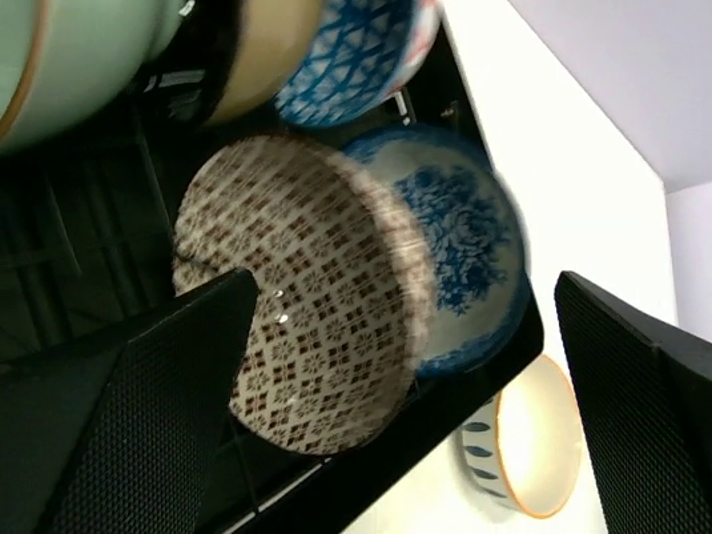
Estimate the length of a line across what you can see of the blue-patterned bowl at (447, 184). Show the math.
Real size ≈ 11.3 cm
Edge pixels: (411, 125), (488, 357)
Size in pixels = √((488 - 411)² + (357 - 125)²) = 244 px
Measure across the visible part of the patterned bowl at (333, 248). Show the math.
Real size ≈ 10.9 cm
Edge pixels: (243, 140), (377, 433)
Size in pixels = √((377 - 243)² + (433 - 140)²) = 322 px
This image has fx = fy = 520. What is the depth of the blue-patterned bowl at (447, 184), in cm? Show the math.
Depth = focal length · real size / size in pixels = 520 · 11.3 / 244 = 24.1 cm
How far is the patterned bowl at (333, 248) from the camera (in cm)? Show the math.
Depth = focal length · real size / size in pixels = 520 · 10.9 / 322 = 17.6 cm
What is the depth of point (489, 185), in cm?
24.0
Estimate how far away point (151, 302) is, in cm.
22.5
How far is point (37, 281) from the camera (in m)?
0.197
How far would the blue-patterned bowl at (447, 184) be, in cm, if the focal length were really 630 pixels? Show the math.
Depth = focal length · real size / size in pixels = 630 · 11.3 / 244 = 29.2 cm
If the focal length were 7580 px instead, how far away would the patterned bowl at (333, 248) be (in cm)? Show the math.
Depth = focal length · real size / size in pixels = 7580 · 10.9 / 322 = 256.6 cm
